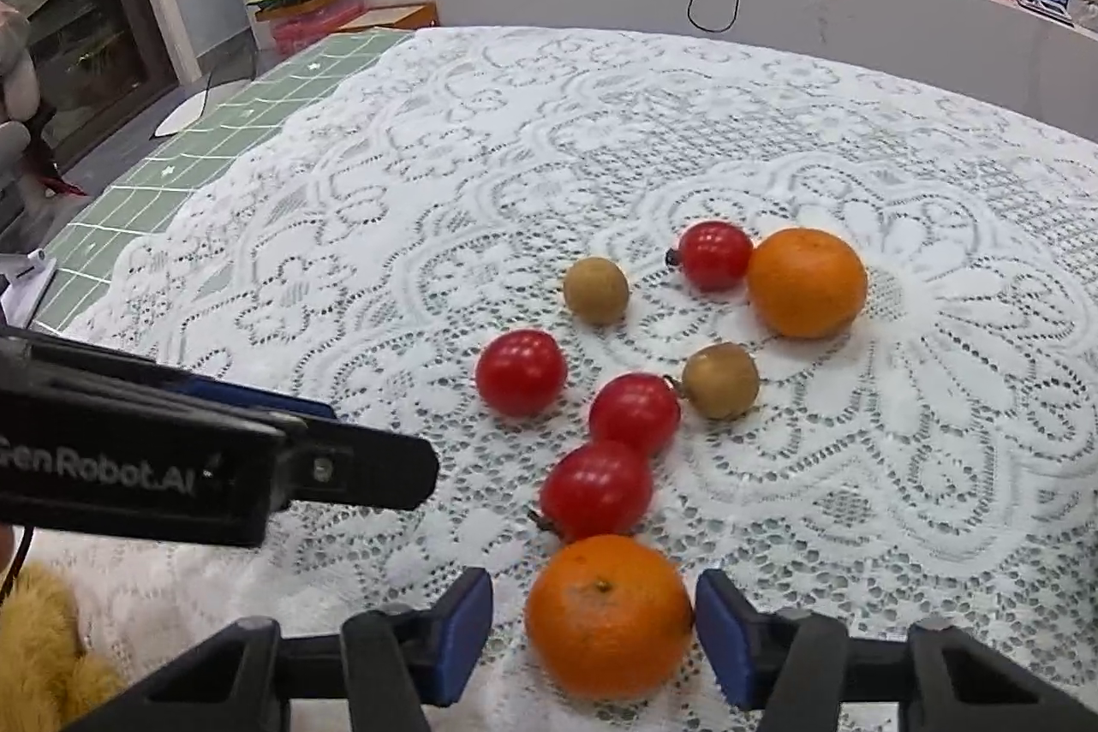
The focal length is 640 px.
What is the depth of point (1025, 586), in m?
0.178
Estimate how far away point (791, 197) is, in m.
0.316
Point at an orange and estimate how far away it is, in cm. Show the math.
Location: (606, 614)
Edges: (571, 543), (648, 693)
Span in pixels = √((648 − 571)² + (693 − 543)²) = 169 px
True span ≈ 4.4 cm
Depth = focal length × true span ÷ span in pixels = 640 × 4.4 ÷ 169 = 16.7 cm
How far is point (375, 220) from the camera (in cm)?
33.0
